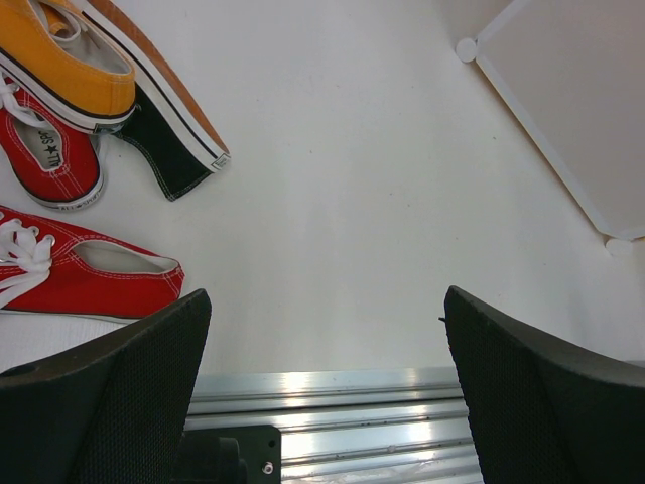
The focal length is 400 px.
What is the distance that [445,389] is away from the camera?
478 millimetres

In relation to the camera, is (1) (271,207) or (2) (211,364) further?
(1) (271,207)

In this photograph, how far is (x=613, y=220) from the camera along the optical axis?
619 mm

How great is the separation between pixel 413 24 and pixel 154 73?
1.401 feet

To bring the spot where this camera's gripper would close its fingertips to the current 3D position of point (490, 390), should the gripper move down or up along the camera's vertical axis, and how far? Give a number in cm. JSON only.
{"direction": "down", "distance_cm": 2.0}

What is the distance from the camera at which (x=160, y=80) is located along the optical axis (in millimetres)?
367

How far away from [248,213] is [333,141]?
15.0 centimetres

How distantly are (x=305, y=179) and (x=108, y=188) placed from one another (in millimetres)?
211

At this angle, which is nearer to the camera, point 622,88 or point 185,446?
point 185,446

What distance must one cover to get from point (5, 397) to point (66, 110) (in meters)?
0.343

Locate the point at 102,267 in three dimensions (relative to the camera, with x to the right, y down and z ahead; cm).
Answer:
(-19.1, 2.0, 33.0)

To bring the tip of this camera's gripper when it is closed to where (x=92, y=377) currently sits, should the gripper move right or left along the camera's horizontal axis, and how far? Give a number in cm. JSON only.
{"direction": "left", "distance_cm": 4.4}

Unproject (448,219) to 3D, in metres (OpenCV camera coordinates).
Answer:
(0.166, -0.034, 0.543)

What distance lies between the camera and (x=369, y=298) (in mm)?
468

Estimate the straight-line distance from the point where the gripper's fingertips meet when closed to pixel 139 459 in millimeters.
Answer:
78

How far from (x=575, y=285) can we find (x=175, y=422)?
0.653m

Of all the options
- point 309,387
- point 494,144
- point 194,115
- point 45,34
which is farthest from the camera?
point 494,144

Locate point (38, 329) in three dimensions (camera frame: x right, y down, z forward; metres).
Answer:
(-0.252, 0.074, 0.339)

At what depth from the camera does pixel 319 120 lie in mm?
504

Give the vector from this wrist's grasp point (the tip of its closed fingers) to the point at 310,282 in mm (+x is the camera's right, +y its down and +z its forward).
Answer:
(-18, 25, 296)

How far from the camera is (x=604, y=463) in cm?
6.5

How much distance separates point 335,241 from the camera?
469 millimetres

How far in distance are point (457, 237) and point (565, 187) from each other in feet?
0.864

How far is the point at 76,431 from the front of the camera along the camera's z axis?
0.071m

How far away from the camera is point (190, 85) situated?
44.9cm

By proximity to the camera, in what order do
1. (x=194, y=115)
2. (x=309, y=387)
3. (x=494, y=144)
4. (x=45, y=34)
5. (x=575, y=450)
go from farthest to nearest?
(x=494, y=144)
(x=309, y=387)
(x=194, y=115)
(x=45, y=34)
(x=575, y=450)

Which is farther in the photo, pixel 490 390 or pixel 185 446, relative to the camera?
pixel 185 446
